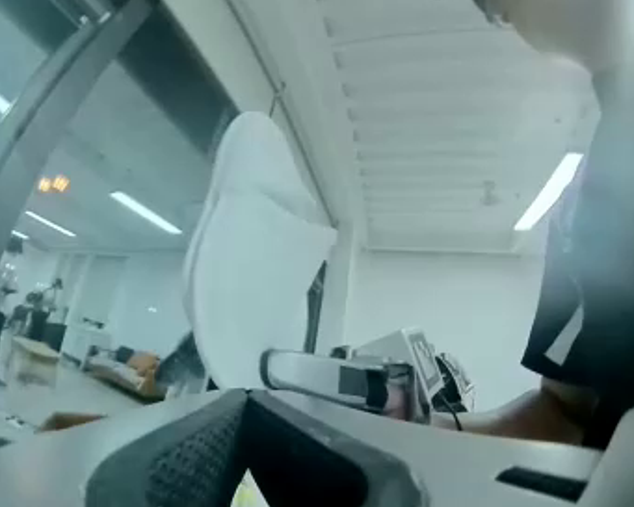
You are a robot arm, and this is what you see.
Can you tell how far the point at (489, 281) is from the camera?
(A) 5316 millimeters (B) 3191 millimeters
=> (B) 3191 millimeters
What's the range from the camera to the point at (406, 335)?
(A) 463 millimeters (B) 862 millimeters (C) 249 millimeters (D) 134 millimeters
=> (C) 249 millimeters
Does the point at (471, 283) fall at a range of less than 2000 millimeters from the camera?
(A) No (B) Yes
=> (A) No
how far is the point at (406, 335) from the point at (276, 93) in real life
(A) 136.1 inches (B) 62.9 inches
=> (B) 62.9 inches
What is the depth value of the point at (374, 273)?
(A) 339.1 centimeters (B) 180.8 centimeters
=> (A) 339.1 centimeters
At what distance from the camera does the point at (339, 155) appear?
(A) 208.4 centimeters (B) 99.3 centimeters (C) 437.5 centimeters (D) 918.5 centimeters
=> (A) 208.4 centimeters
